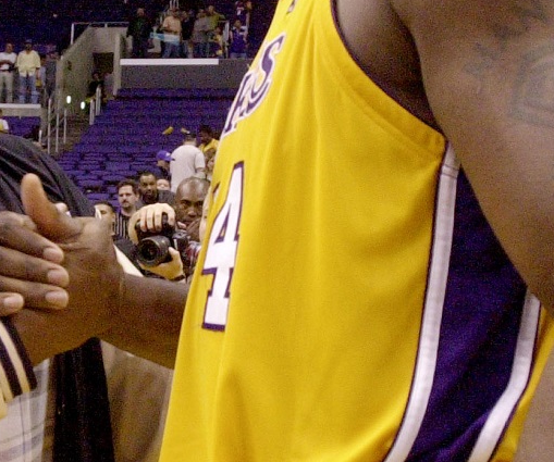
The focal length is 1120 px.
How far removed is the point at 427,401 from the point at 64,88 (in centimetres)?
2066

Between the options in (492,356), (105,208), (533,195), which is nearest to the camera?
(533,195)

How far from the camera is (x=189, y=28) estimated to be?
22775 millimetres

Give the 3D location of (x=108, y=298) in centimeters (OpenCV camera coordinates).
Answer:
(-25, 10, 162)

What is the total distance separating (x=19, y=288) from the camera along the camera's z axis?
4.90ft

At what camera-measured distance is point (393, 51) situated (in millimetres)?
1029

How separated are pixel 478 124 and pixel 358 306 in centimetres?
23

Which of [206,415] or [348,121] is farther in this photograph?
[206,415]

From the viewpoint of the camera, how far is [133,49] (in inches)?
870

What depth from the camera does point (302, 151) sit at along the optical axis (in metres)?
1.10

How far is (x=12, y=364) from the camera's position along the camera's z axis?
1.47 metres

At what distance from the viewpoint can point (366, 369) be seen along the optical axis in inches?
42.7

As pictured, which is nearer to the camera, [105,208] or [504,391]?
[504,391]

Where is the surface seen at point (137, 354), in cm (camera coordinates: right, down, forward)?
(-22, 20, 178)

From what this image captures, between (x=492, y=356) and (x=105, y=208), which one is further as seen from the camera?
(x=105, y=208)

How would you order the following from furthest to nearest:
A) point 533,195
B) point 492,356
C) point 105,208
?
1. point 105,208
2. point 492,356
3. point 533,195

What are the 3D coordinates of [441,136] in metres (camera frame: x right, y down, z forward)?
(0.15, -0.08, 1.01)

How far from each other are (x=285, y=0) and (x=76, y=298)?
0.55 meters

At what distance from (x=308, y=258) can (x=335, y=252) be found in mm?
42

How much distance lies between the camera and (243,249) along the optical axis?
115 cm

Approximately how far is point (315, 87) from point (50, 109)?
64.2 feet

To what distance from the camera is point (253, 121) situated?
3.88 ft

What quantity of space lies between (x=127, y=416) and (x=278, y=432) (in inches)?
36.2
